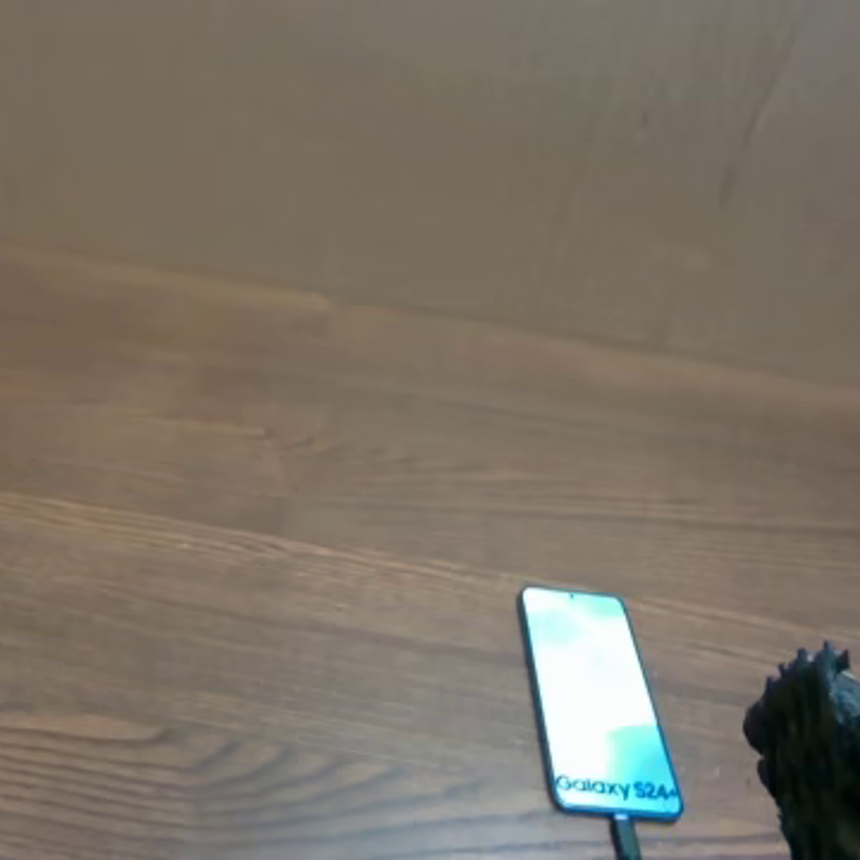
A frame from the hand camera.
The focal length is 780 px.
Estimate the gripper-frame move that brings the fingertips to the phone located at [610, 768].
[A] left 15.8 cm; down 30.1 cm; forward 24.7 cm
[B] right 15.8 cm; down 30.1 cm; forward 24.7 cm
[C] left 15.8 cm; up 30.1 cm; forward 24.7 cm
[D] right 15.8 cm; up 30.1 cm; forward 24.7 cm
B
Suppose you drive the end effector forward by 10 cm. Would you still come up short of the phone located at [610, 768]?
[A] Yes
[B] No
A
